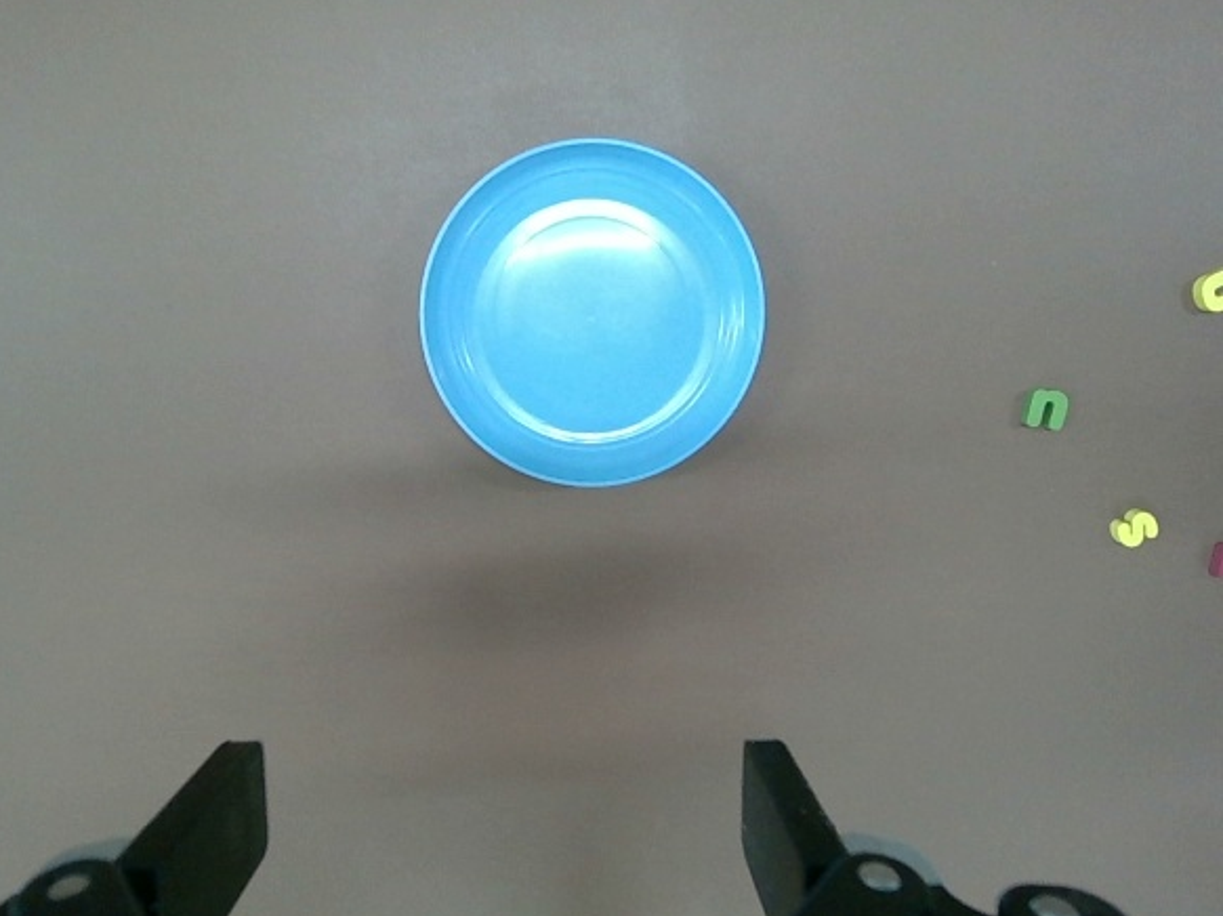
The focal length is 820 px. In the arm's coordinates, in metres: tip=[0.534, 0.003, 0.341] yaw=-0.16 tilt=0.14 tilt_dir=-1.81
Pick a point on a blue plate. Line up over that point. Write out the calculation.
Blue plate: at (595, 299)
Spot straight below the gripper: (545, 426)
Gap right in the image ≈ 0.031 m
Gap up in the image ≈ 0.075 m
Image right, in the arm's axes = (cos(yaw), sin(yaw)) = (cos(-0.16), sin(-0.16)) = (0.987, -0.159)
Image up, in the arm's axes = (-sin(yaw), cos(yaw)) = (0.159, 0.987)
Move = gap right * image right + gap up * image up = 0.031 * (0.987, -0.159) + 0.075 * (0.159, 0.987) = (0.043, 0.069) m
Goal = tip + move = (0.534, 0.003) + (0.043, 0.069) = (0.577, 0.072) m
Distance to move = sqrt(0.043^2 + 0.069^2) = 0.081 m
Lined up to begin with (within 0.02 m)? 0.081 >= 0.02, so no
